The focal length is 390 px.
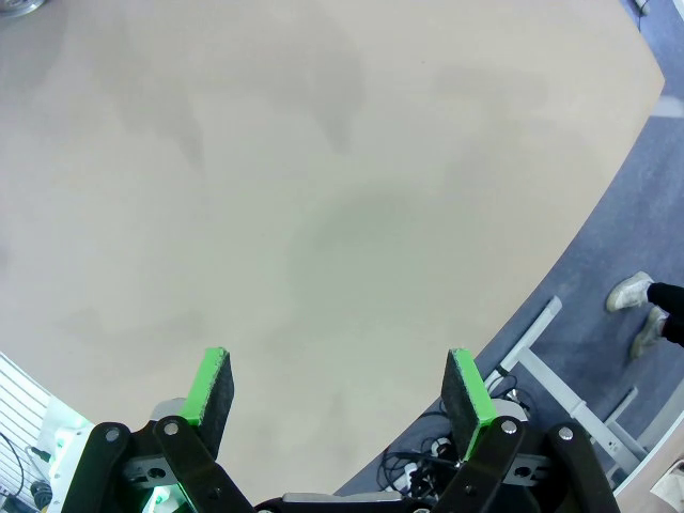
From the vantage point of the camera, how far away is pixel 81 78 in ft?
0.669

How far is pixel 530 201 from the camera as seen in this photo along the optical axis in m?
0.280

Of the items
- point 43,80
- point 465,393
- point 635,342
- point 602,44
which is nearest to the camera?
point 465,393

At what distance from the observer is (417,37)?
23.2 cm

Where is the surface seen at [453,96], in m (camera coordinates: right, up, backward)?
(0.078, 0.118, -0.248)

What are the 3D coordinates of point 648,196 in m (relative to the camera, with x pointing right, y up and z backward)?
(1.305, 0.292, -1.277)

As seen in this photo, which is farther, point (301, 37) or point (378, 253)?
point (378, 253)

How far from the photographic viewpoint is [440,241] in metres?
0.279

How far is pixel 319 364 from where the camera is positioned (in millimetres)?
294

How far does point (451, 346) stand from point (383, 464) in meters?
1.270

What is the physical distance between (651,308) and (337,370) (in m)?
1.914

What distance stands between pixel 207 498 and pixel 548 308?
4.940 feet

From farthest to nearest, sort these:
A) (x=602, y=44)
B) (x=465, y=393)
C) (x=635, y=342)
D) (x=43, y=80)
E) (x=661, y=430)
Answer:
(x=661, y=430) > (x=635, y=342) > (x=602, y=44) > (x=43, y=80) > (x=465, y=393)

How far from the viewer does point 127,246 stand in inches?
9.62

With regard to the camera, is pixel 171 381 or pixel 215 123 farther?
pixel 171 381

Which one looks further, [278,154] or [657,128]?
[657,128]

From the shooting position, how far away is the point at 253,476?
322 millimetres

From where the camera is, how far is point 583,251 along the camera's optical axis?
51.37 inches

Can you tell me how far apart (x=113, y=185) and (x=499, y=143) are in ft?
0.912

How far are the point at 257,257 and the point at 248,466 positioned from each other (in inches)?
7.94

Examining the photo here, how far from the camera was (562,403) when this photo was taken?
1.061 m

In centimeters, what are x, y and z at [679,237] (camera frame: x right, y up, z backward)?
(163.3, 12.9, -137.2)

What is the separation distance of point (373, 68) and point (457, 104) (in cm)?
6.5
